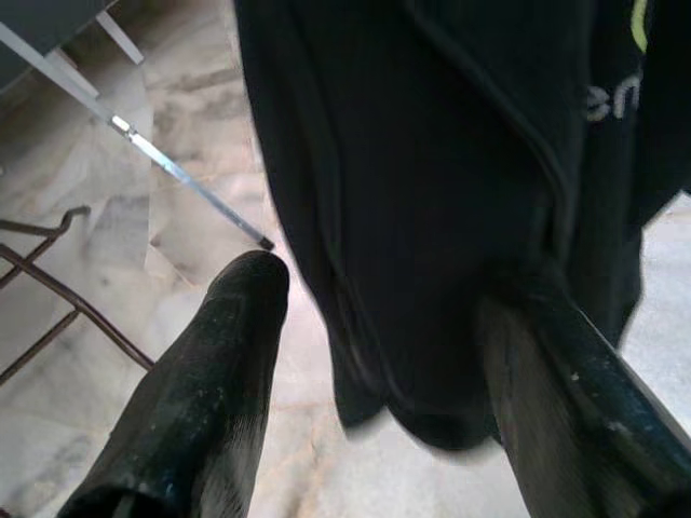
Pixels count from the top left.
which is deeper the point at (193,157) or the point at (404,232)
The point at (193,157)
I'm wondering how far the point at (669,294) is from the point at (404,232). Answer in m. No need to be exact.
Around 0.78 m
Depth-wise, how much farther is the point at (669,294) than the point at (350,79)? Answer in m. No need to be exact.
Around 0.61 m
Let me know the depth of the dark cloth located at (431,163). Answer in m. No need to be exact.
Around 0.09 m
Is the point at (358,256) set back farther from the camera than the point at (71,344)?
No
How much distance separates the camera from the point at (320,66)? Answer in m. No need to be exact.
Around 0.08 m
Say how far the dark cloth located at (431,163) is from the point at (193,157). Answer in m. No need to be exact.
Around 1.15 m
